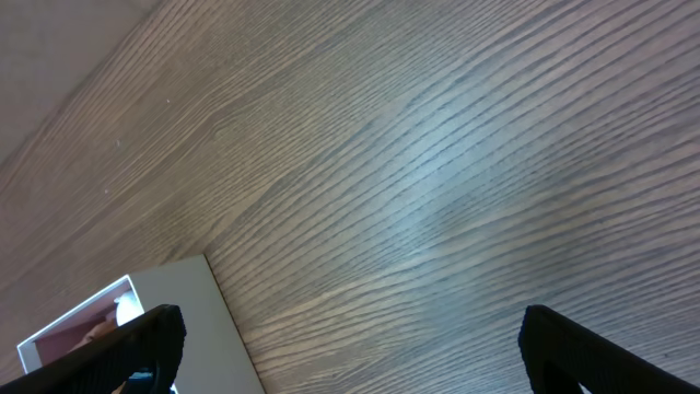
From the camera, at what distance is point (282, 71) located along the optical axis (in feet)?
1.14

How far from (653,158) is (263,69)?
0.33m

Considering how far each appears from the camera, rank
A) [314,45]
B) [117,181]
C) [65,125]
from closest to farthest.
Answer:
[314,45]
[117,181]
[65,125]

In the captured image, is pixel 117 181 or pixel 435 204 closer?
pixel 435 204

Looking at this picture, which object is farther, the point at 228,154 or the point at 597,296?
the point at 228,154

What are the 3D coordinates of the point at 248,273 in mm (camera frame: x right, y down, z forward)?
(-102, 81, 370)

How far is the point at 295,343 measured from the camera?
353mm

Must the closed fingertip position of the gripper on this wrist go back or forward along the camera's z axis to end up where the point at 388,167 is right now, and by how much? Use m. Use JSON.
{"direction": "forward", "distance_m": 0.217}

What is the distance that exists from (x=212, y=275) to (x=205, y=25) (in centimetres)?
27.0

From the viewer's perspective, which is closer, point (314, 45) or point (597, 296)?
point (597, 296)

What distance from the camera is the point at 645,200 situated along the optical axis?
246 mm

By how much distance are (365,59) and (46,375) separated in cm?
30.5

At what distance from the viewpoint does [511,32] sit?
0.27 metres

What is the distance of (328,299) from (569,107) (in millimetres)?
257

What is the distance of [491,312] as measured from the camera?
28.6cm

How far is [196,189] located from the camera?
1.282ft

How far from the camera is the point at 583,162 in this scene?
0.850ft

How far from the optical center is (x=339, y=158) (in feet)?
1.08

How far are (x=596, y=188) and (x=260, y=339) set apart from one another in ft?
1.09

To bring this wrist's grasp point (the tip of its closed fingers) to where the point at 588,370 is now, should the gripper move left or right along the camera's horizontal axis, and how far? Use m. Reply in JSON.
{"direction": "right", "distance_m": 0.046}

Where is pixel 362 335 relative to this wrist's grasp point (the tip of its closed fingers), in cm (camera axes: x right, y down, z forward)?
(1.5, 9.4, 23.2)

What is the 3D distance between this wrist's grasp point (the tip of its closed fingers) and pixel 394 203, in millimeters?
222

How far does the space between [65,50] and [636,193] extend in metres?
0.57

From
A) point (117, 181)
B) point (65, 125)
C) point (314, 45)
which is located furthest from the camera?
point (65, 125)

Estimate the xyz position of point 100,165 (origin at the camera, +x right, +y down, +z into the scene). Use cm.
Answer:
(-31.3, -3.8, 44.7)

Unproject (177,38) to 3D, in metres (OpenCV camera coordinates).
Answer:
(-0.189, -0.175, 0.393)

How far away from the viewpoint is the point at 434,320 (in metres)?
0.30
